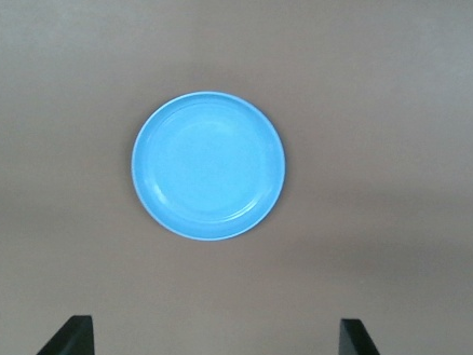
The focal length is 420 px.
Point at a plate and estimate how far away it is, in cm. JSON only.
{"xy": [210, 165], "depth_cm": 56.7}
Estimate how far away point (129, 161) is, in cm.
56.7
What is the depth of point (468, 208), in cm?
59.4
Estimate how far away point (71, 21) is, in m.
0.526
